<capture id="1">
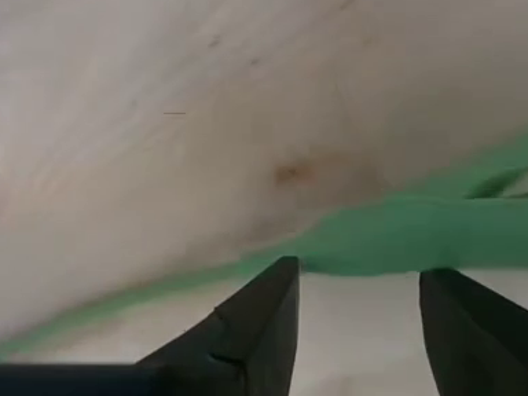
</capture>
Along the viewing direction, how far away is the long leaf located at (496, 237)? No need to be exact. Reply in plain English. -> The long leaf located at (496, 237) sits about 4 in away.
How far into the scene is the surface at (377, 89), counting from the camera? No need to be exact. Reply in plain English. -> It's about 4 in away.
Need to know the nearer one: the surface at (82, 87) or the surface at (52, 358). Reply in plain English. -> The surface at (82, 87) is nearer the lens.
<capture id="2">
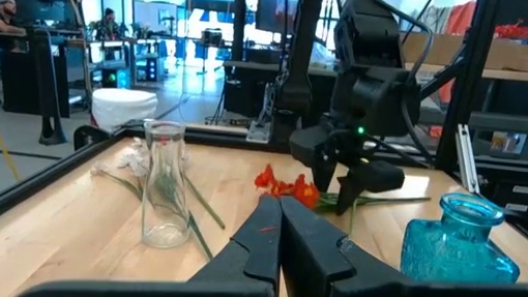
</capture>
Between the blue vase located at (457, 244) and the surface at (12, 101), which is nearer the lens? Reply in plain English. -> It's the blue vase located at (457, 244).
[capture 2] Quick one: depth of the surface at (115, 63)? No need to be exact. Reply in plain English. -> Depth: 174 in.
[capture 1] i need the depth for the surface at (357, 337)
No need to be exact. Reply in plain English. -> That's 6 in.
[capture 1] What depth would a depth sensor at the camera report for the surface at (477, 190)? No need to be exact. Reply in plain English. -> I'd say 4 in.
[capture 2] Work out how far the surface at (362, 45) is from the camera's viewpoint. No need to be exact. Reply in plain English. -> It's roughly 17 in from the lens.
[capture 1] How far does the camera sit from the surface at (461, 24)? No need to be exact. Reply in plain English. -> 4 in from the camera.
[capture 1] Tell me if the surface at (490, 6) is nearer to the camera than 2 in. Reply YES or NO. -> NO
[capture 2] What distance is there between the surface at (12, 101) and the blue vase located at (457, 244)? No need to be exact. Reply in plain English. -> About 182 in, straight-line.
